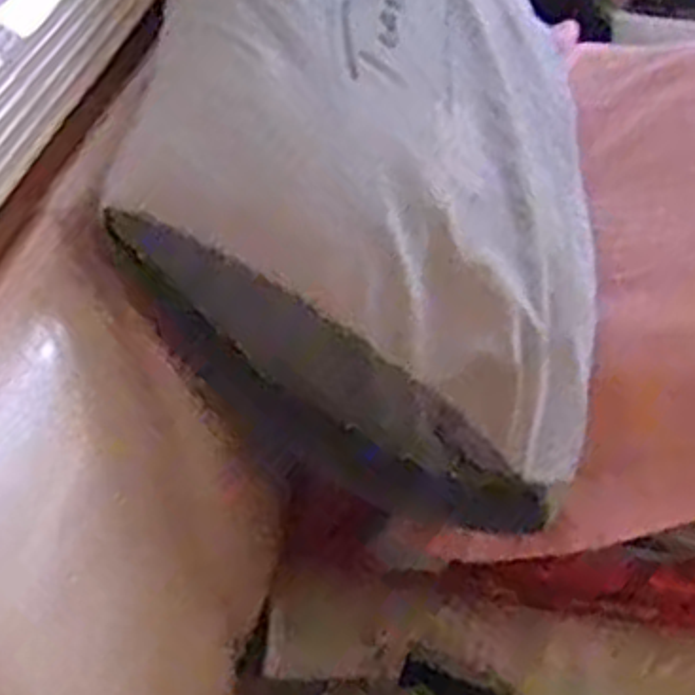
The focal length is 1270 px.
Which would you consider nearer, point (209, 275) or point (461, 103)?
point (209, 275)

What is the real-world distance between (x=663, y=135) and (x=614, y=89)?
69 millimetres

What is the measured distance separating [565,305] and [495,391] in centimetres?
12.8

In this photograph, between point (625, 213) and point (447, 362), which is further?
point (625, 213)

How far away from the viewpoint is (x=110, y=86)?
760mm

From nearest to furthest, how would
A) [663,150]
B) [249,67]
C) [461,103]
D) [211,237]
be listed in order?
[211,237]
[249,67]
[461,103]
[663,150]

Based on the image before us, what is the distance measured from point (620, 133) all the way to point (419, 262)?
0.46 metres

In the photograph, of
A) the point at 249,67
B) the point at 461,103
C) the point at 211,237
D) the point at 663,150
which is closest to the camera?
the point at 211,237

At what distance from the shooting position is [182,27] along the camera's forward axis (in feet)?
2.57

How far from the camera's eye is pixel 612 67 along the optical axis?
47.12 inches

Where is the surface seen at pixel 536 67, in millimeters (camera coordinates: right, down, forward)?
(156, -231, 1044)

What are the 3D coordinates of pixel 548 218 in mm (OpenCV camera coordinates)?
(145, -93, 919)

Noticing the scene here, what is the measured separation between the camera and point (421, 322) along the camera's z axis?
77.9 centimetres

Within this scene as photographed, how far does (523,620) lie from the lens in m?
0.97

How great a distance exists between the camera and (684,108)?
1165 millimetres

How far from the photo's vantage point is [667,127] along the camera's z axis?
116.0 cm

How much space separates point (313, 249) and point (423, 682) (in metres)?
0.33

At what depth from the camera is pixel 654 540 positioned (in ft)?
3.11

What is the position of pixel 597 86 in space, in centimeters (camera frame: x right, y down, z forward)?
(23.6, -24.7, 119.4)

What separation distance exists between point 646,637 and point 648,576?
4.8 centimetres

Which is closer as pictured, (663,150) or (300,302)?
(300,302)

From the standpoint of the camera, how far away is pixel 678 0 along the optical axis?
219.8 cm

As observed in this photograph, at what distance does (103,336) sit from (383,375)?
17.0 cm
